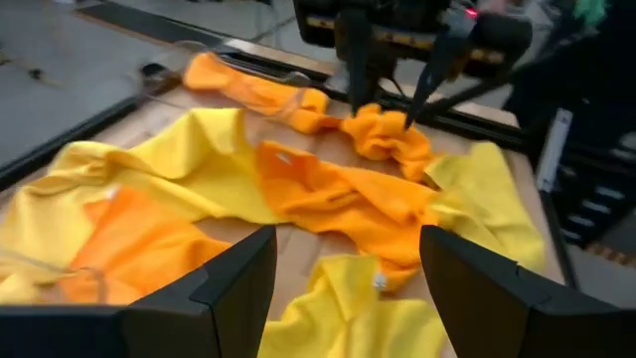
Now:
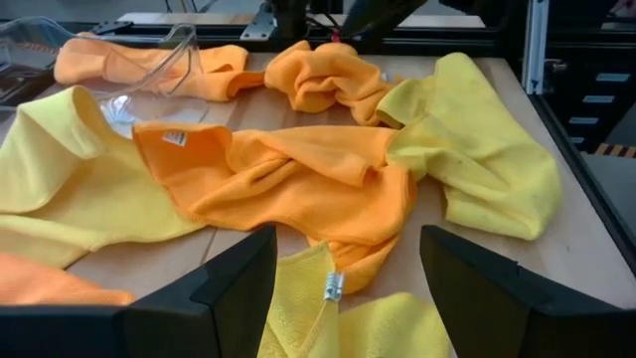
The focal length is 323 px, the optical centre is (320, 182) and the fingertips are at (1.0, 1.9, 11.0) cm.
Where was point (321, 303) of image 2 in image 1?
[369, 291]
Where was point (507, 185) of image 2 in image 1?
[505, 250]
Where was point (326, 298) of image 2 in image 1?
[374, 288]
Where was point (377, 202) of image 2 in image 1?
[412, 238]
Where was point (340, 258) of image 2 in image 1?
[383, 266]
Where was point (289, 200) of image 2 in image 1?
[350, 219]
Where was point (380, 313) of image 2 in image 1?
[404, 308]
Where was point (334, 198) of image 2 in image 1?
[381, 226]
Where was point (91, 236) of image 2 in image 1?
[216, 207]
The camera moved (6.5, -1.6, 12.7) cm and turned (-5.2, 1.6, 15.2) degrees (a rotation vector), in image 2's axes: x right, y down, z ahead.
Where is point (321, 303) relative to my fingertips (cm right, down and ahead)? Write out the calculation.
In image 1: (369, 291)
Lens distortion: small
Without the rotation = (369, 291) rotated by (5.2, -1.6, -15.2) degrees = (381, 244)
Disparity in x = 381 - 321 = 60 px
Pixels from centre = 381 - 320 = 61 px
Depth = (focal length * move right - pixels from centre * move ahead) / disparity = (323 * 6.5 - 61 * 12.7) / 60 = (2099.5 - 774.7) / 60 = 1324.8 / 60 = 22.1 cm
Right of the camera = (x - centre x) * depth / focal length = (321 - 320) * 22.1 / 323 = 0.1 cm
Down from the camera = (y - centre y) * depth / focal length = (303 - 182) * 22.1 / 323 = 8.3 cm
From the fingertips = (right, down, depth) - fingertips = (0.1, 8.3, 22.1) - (1.0, 1.9, 11.0) = (-0.9, 6.4, 11.1) cm
Is that point where the fingertips would close? no
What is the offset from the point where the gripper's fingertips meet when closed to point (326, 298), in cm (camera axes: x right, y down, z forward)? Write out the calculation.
In image 1: (374, 288)
Lens distortion: small
Without the rotation = (374, 288) rotated by (5.2, -1.6, -15.2) degrees = (385, 240)
Disparity in x = 385 - 326 = 59 px
Pixels from centre = 385 - 320 = 65 px
Depth = (focal length * move right - pixels from centre * move ahead) / disparity = (323 * 6.5 - 65 * 12.7) / 59 = (2099.5 - 825.5) / 59 = 1274 / 59 = 21.6 cm
Right of the camera = (x - centre x) * depth / focal length = (326 - 320) * 21.6 / 323 = 0.4 cm
Down from the camera = (y - centre y) * depth / focal length = (298 - 182) * 21.6 / 323 = 7.8 cm
From the fingertips = (right, down, depth) - fingertips = (0.4, 7.8, 21.6) - (1.0, 1.9, 11.0) = (-0.6, 5.9, 10.6) cm
Is that point where the fingertips would close? no
